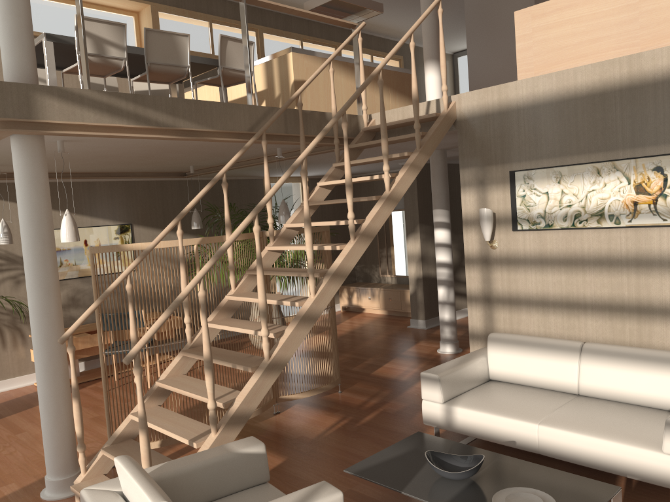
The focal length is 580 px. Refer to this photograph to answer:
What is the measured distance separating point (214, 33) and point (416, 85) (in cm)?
501

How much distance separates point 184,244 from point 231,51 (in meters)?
2.20

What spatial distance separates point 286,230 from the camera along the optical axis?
4.89 m

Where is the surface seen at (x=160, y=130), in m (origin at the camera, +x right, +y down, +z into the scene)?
(-1.29, -0.89, 4.30)

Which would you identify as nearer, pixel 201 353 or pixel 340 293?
pixel 201 353

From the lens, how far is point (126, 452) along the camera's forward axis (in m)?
3.69

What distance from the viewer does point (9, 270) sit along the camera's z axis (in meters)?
6.68

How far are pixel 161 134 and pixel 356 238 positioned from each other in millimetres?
1641

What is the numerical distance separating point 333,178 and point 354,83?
2.36 m

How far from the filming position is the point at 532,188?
15.0 ft

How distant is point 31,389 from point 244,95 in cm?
424

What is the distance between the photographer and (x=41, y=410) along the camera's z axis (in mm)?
3860

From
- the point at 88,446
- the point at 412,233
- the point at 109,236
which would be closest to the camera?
the point at 88,446

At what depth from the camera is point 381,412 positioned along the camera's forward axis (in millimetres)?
5038

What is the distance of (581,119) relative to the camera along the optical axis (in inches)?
168

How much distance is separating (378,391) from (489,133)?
2.62 m

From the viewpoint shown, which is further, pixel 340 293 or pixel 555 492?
pixel 340 293

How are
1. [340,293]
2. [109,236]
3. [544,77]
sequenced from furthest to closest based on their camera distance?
[340,293] > [109,236] > [544,77]

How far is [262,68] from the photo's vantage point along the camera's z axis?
22.4 feet

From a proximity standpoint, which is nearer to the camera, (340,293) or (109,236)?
(109,236)

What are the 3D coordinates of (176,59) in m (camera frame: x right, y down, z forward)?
(-1.45, -1.76, 5.33)

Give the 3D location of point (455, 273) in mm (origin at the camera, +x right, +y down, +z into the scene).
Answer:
(1846, 345, 8873)

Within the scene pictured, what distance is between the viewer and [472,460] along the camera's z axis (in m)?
3.15
